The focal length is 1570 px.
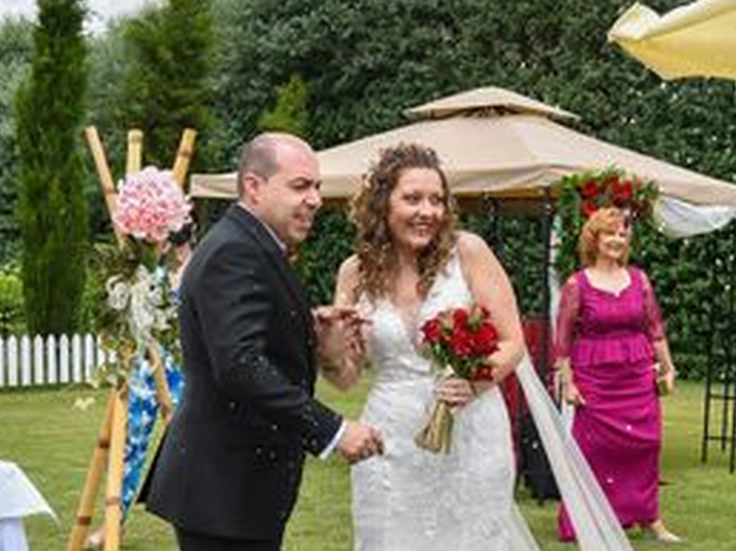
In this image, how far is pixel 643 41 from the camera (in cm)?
653

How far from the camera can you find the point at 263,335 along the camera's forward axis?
4373 mm

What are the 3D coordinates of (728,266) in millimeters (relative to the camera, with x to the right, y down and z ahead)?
(4458, -101, 19409)

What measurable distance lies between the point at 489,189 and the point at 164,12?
1411cm

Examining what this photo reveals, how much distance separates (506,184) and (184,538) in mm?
7585

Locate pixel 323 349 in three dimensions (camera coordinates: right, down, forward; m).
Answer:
(-0.14, 0.24, 4.95)

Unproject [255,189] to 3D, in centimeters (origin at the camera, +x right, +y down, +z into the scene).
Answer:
(-32, -24, 452)

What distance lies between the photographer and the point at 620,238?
393 inches

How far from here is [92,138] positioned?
22.8 ft

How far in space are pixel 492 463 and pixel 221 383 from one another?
118cm

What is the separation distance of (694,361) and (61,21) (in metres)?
10.1

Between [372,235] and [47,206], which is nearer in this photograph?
[372,235]

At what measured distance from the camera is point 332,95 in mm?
24394

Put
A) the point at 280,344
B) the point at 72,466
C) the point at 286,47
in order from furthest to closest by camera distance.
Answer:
the point at 286,47 > the point at 72,466 > the point at 280,344

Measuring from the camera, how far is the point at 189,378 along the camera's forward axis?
4.52m

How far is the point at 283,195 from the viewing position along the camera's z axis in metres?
4.50

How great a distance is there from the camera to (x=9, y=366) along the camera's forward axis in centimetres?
2045

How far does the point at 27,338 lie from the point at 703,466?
1030 cm

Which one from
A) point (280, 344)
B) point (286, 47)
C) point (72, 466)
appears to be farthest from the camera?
point (286, 47)

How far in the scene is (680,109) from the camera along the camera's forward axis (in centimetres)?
2071

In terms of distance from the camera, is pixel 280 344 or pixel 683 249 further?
pixel 683 249

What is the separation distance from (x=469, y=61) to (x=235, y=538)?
19009 millimetres
